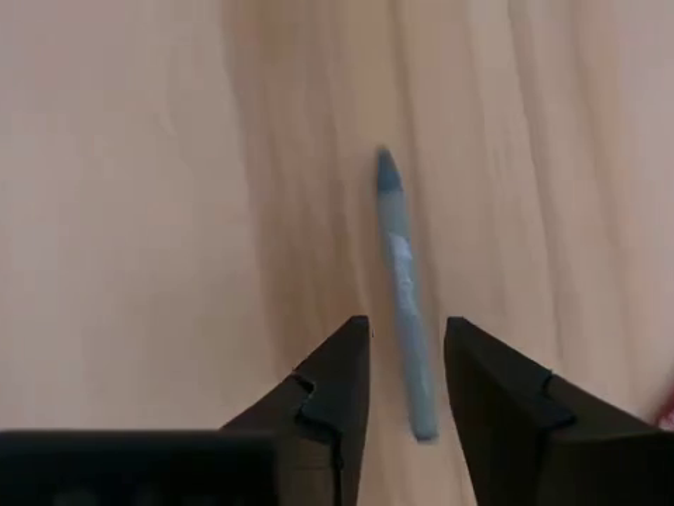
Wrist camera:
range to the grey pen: 137 millimeters
